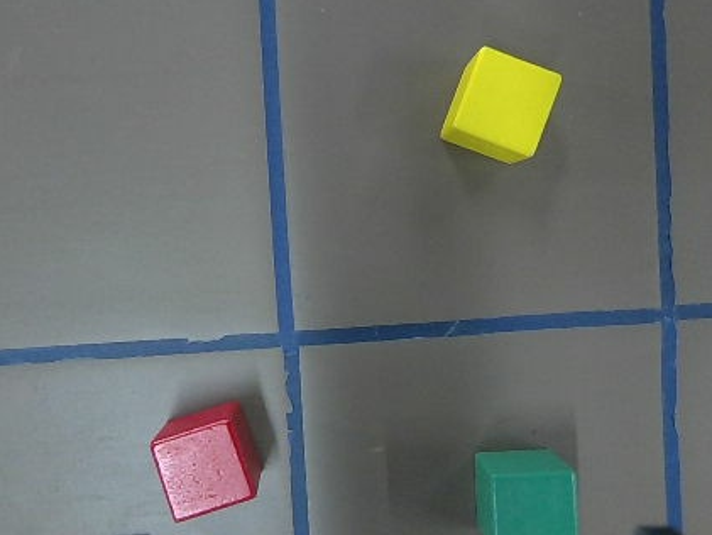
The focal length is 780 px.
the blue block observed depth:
no blue block in this image
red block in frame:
yes
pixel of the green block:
x=525, y=501
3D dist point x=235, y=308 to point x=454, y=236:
0.145 m
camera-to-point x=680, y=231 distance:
0.506 m
